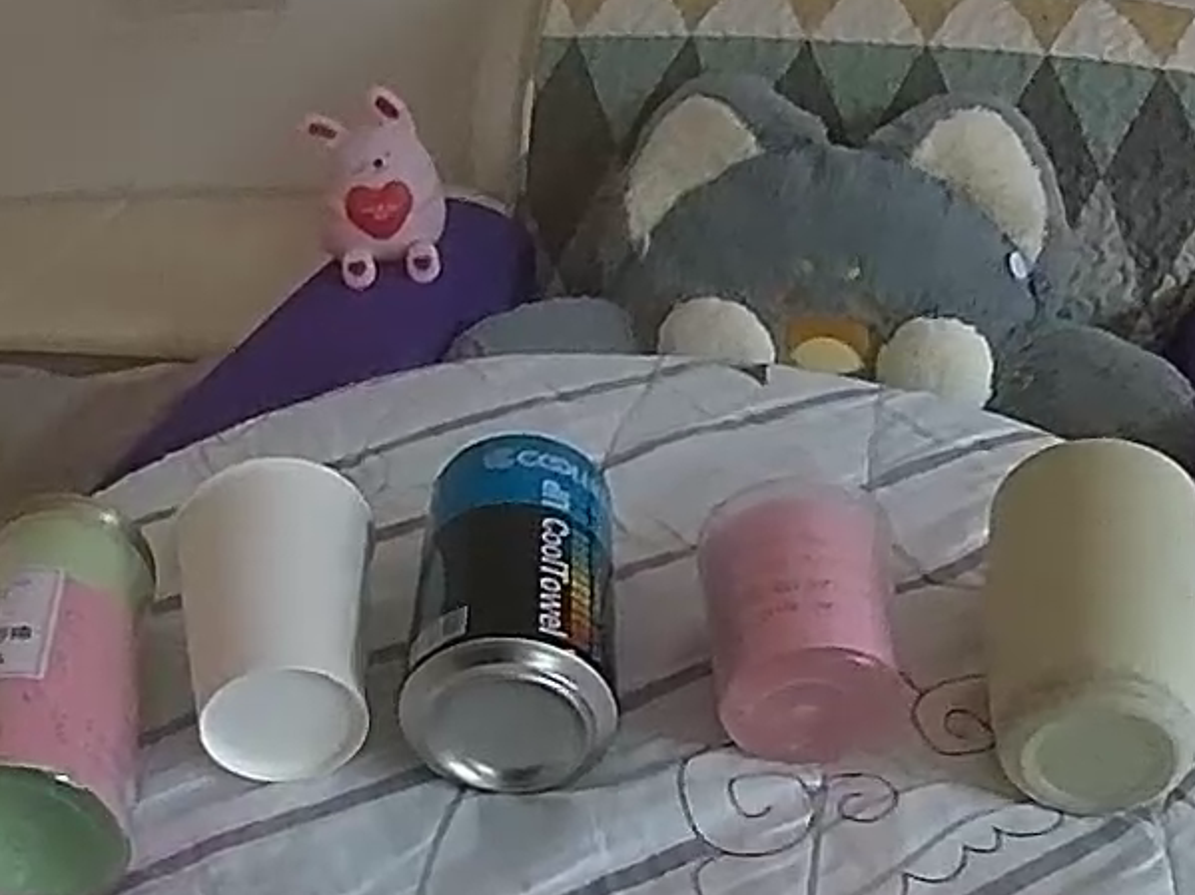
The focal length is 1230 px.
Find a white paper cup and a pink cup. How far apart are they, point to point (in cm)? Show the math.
White paper cup: pixel (278, 537), depth: about 36.4 cm
Pink cup: pixel (798, 563), depth: about 36.1 cm
Difference across the image: about 15.8 cm
Depth difference = 36.4 - 36.1 = 0.3 cm
Total distance = sqrt(difference across the image^2 + depth difference^2) = sqrt(15.8^2 + 0.3^2) = 15.8 cm
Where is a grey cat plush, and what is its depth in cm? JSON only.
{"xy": [755, 240], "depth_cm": 95.9}
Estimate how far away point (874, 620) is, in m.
0.354
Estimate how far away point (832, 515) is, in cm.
37.5
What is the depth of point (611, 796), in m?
0.358
